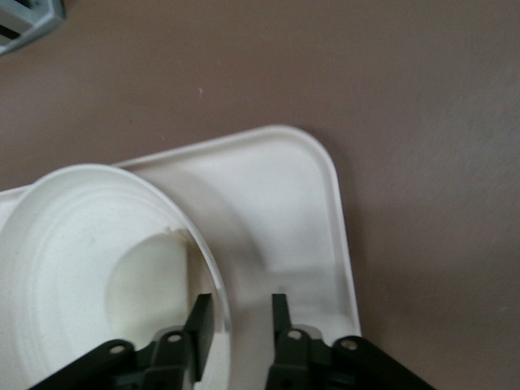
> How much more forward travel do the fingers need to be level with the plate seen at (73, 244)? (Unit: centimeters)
That'd be 5.4 centimeters.
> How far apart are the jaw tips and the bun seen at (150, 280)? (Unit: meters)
approx 0.065 meters
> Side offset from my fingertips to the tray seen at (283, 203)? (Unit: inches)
It's 0.9 inches to the right.
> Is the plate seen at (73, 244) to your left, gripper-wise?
Yes
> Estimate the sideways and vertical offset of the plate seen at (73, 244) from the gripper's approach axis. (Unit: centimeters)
It's 11.8 centimeters to the left and 2.0 centimeters up.
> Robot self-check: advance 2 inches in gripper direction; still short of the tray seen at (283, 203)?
No
